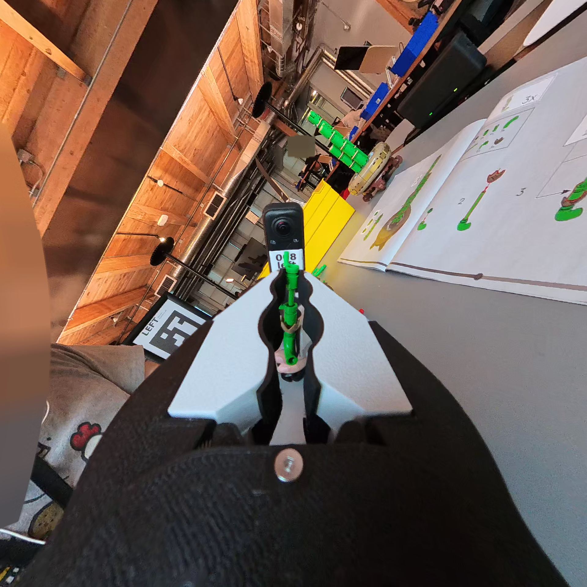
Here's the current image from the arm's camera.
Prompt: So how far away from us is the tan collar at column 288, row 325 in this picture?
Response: 0.150 metres

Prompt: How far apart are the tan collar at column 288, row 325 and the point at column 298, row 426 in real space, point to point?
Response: 0.129 metres

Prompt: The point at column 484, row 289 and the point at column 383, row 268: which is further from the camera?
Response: The point at column 383, row 268

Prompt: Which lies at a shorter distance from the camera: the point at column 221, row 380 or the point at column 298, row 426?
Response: The point at column 221, row 380

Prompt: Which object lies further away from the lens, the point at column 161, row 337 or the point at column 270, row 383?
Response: The point at column 161, row 337

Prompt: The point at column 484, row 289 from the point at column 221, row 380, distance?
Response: 0.144 metres

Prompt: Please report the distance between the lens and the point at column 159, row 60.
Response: 2.477 metres

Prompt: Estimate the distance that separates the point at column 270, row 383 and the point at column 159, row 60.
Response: 3.633 metres

